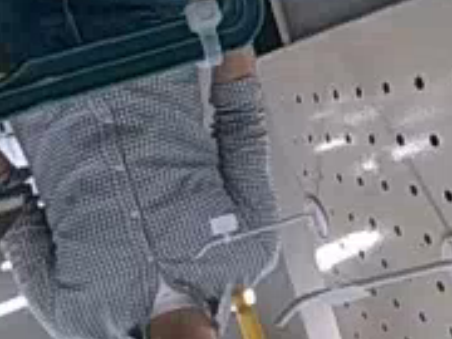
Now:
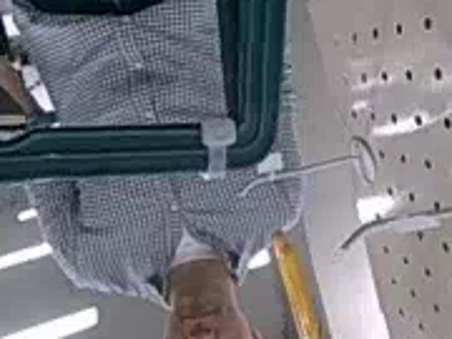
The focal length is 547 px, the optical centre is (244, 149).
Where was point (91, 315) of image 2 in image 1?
out of view
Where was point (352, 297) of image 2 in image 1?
hidden
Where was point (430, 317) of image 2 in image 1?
out of view
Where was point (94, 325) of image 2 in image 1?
out of view
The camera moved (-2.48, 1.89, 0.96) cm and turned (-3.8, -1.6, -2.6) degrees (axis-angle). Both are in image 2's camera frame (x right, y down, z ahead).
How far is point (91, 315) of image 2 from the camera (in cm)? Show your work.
Match in image 1: out of view, so can't triangulate
Estimated depth ≈ 364.8 cm
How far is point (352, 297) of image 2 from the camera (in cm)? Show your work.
Match in image 1: hidden, so can't triangulate
Estimated depth ≈ 240.5 cm
